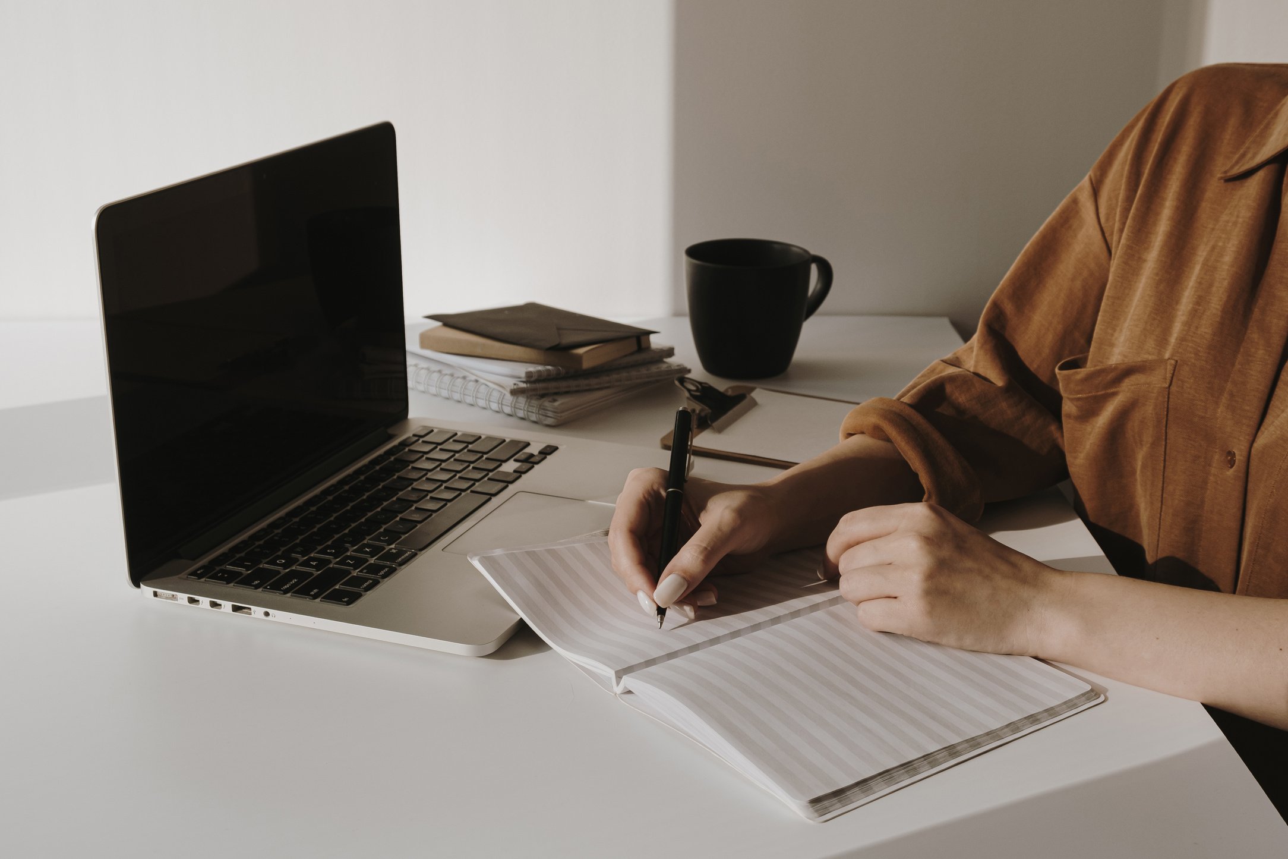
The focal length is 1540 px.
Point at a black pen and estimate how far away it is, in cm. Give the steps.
Pixel: (675, 496)
Edges: (657, 628), (685, 408)
Size in the image = √((685 − 657)² + (628 − 408)²) = 222 px
Actual size ≈ 12.1 cm
Depth = focal length × actual size ÷ size in the image = 1540 × 12.1 ÷ 222 = 83.9 cm
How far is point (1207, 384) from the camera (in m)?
0.902
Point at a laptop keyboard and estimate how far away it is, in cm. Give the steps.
Pixel: (373, 516)
Edges: (186, 576), (551, 444)
Size in the image = √((551 − 186)² + (576 − 444)²) = 388 px
Actual size ≈ 22.8 cm
Depth = focal length × actual size ÷ size in the image = 1540 × 22.8 ÷ 388 = 90.5 cm
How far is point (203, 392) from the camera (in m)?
0.856
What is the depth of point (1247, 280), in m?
0.898
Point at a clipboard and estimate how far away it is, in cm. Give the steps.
Pixel: (761, 422)
Edges: (663, 436), (839, 428)
Size in the image = √((839 − 663)² + (436 − 428)²) = 176 px
Actual size ≈ 12.7 cm
Depth = focal length × actual size ÷ size in the image = 1540 × 12.7 ÷ 176 = 111.1 cm
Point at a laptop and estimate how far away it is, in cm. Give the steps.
Pixel: (312, 412)
Edges: (146, 196), (489, 652)
Size in the image = √((489 − 146)² + (652 − 196)²) = 571 px
Actual size ≈ 33.1 cm
Depth = focal length × actual size ÷ size in the image = 1540 × 33.1 ÷ 571 = 89.3 cm
